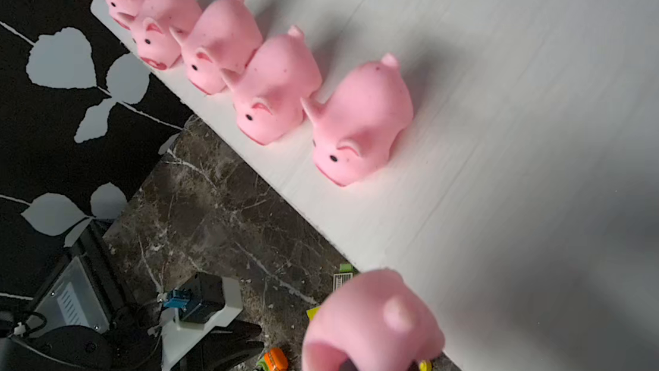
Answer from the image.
<question>For this image, determine the depth of the pig at pixel x=364, y=116.
A: 144 millimeters
B: 29 millimeters
C: 85 millimeters
D: 50 millimeters</question>
<answer>A: 144 millimeters</answer>
<question>Determine the physical width of the pig at pixel x=364, y=116.
A: 40 millimeters
B: 24 millimeters
C: 64 millimeters
D: 104 millimeters</question>
<answer>A: 40 millimeters</answer>
